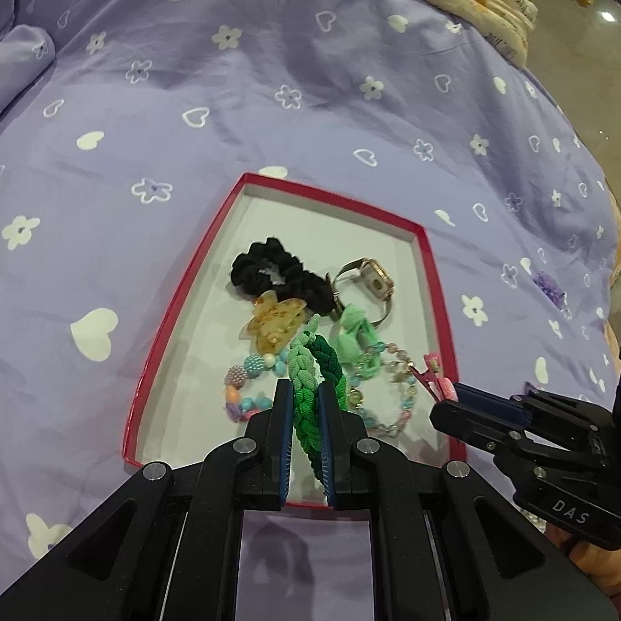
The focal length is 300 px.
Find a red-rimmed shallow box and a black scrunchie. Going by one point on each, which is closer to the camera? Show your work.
Red-rimmed shallow box: at (178, 419), depth: about 16.3 cm
Black scrunchie: at (247, 274), depth: about 21.6 cm
Compare the depths: 16.3 < 21.6
Closer to the camera: red-rimmed shallow box
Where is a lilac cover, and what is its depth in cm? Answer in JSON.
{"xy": [61, 259], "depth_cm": 17.6}
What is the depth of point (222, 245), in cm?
25.0
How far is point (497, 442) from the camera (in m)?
0.112
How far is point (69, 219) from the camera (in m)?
0.193
